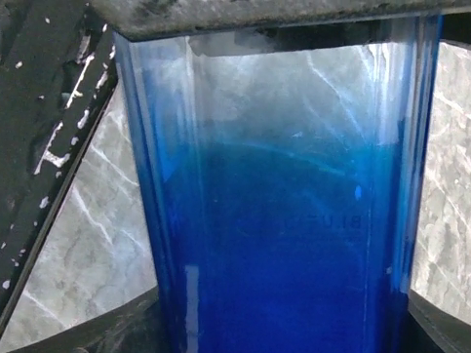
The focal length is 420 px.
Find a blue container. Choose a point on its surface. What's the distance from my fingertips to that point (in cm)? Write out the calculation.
Where the fingertips would meet: at (282, 285), depth ≈ 14.9 cm
Blue container: at (278, 114), depth ≈ 7.9 cm
Forward = object depth − fingertip depth = 7.9 − 14.9 = -7.0 cm
Right of the fingertips ≈ 0.2 cm
Down from the fingertips ≈ -4.1 cm
Total distance = √(forward² + right² + down²) = √((-7.0)² + 0.2² + (-4.1)²) = 8.1 cm
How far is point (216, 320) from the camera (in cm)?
9.8
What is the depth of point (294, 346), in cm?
9.9
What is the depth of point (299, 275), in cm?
9.2
